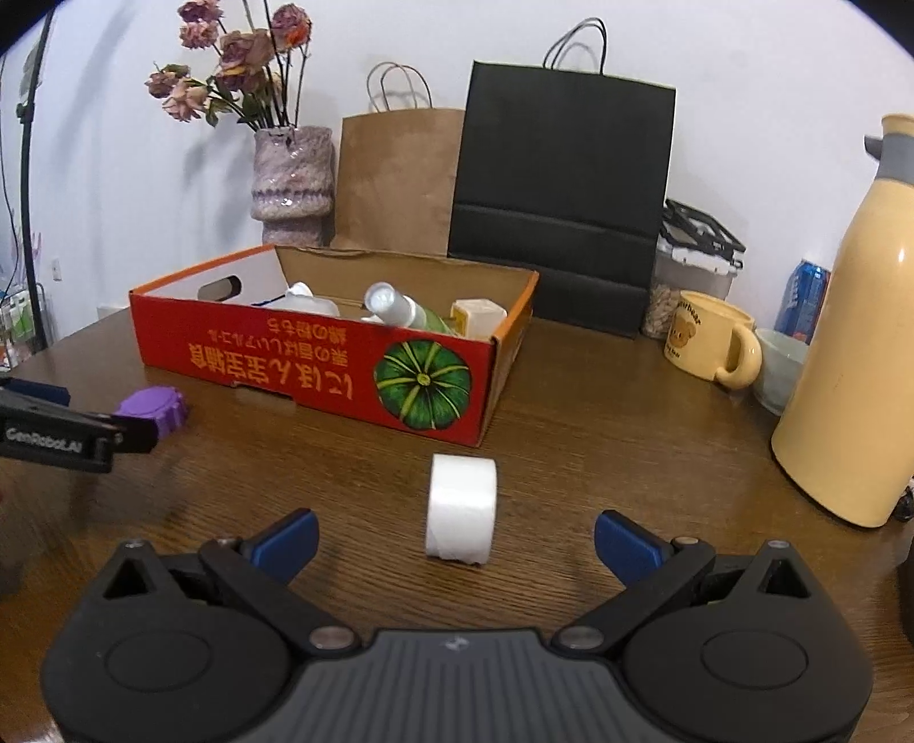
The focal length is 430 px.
Query: To reach where the box located at 325,362 sits, must the black bag located at 560,192 move closer to the camera or farther from the camera?
Result: closer
Query: Given a 1 centimetre finger opening, is the white tape roll too wide? (yes/no)
Result: yes
Query: Hey, the place where the white tape roll located at 464,483 is: how would the yellow bear mug located at 712,342 have to move to get there, in the camera's left/right, up/down and forward/back?
Result: left by 26.7 centimetres, down by 10.3 centimetres, back by 22.2 centimetres
Query: To get to the yellow bear mug in this view, which way must the box located at 325,362 slide, left or right?
Result: right
Query: Taking the box located at 325,362 as reference, does the black bag located at 560,192 lie to the right or left of it in the picture?
Result: right
Query: In the camera image, is the white tape roll up or down from the box located at 325,362?
Result: down
Query: Is the box located at 325,362 down or up from the black bag located at 560,192 as it appears in the image?
Result: down
